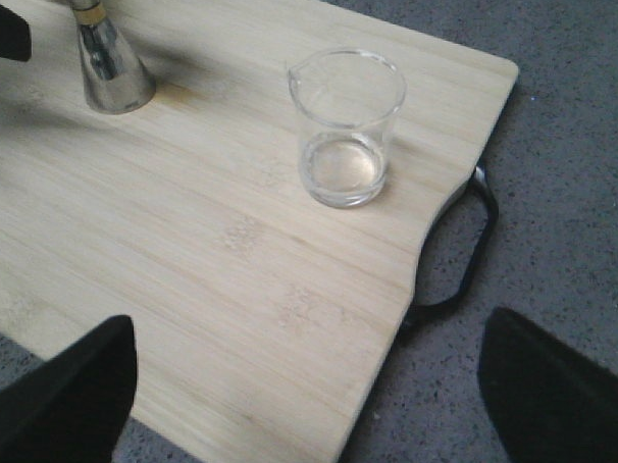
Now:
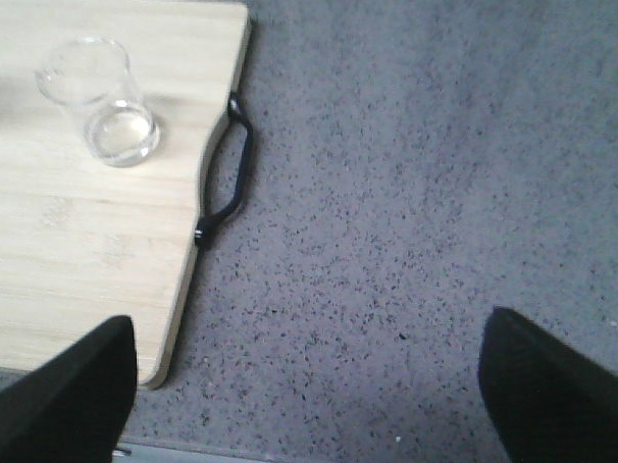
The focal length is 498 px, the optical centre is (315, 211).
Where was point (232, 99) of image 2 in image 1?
[478, 167]
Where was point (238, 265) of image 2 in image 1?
[440, 384]
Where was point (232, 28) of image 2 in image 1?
[496, 85]
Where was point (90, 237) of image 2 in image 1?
[273, 279]
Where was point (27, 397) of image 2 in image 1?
on the gripper
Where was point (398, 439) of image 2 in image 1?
out of view
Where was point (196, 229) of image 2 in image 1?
[404, 319]
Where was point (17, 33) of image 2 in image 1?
[256, 26]
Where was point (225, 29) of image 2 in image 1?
[487, 82]
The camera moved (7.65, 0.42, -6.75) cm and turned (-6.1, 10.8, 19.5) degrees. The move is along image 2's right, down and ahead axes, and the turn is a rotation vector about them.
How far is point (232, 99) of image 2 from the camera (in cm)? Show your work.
Same point in image 1: (478, 167)
Lens distortion: small
Without the rotation = (478, 167) rotated by (6.1, -10.8, -19.5) degrees = (351, 81)
Parallax in x = 351 - 232 = 119 px
Pixels from centre = 351 - 315 = 36 px
Depth = (focal length * move right - pixels from centre * move ahead) / parallax = (498 * 7.65 - 36 * (-6.75)) / 119 = (3809.7 - (-243)) / 119 = 4052.7 / 119 = 34.1 cm
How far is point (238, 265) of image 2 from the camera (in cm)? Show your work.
Same point in image 1: (440, 384)
Lens distortion: small
Without the rotation = (440, 384) rotated by (6.1, -10.8, -19.5) degrees = (382, 290)
Parallax in x = 382 - 238 = 144 px
Pixels from centre = 382 - 315 = 67 px
Depth = (focal length * move right - pixels from centre * move ahead) / parallax = (498 * 7.65 - 67 * (-6.75)) / 144 = (3809.7 - (-452.25)) / 144 = 4261.95 / 144 = 29.6 cm
